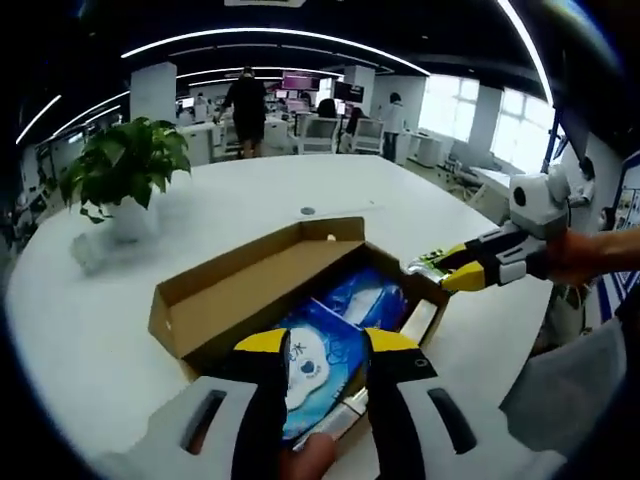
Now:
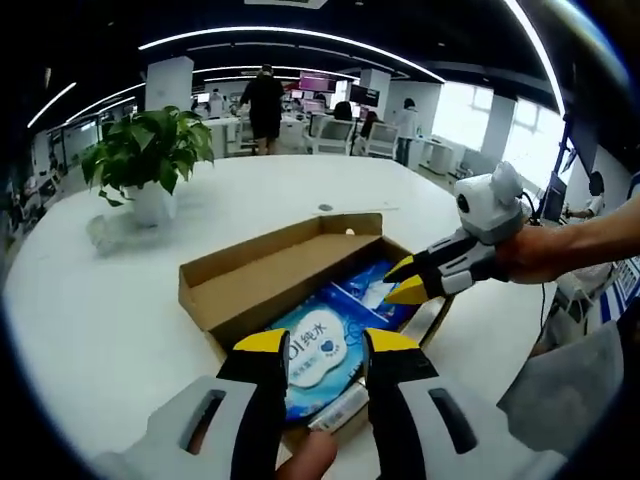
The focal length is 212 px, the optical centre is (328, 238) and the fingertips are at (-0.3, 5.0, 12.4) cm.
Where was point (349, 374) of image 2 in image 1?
[333, 396]
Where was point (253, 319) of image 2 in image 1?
[228, 341]
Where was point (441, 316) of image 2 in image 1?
[436, 320]
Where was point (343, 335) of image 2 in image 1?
[325, 354]
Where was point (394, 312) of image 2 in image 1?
[381, 325]
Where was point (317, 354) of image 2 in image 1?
[297, 376]
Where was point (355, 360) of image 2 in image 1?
[338, 381]
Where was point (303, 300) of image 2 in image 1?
[281, 318]
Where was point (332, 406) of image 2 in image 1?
[318, 427]
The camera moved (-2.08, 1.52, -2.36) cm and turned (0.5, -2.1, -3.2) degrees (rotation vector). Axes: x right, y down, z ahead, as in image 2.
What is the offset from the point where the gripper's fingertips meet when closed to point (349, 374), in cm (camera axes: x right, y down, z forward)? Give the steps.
Match in image 1: (333, 396)
Lens distortion: too large to triangulate
Estimated depth ≈ 20.1 cm
Right of the camera ≈ 2.4 cm
Down from the camera ≈ 15.2 cm
From the fingertips = (right, down, depth) - fingertips = (2.4, 15.2, 20.1) - (-0.3, 5.0, 12.4) = (2.7, 10.2, 7.7) cm
Between the fingers? no
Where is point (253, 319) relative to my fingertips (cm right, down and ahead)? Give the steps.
Match in image 1: (228, 341)
Lens distortion: too large to triangulate
Estimated depth ≈ 20.7 cm
Right of the camera ≈ -8.1 cm
Down from the camera ≈ 8.8 cm
From the fingertips = (right, down, depth) - fingertips = (-8.1, 8.8, 20.7) - (-0.3, 5.0, 12.4) = (-7.8, 3.8, 8.3) cm
Between the fingers? no
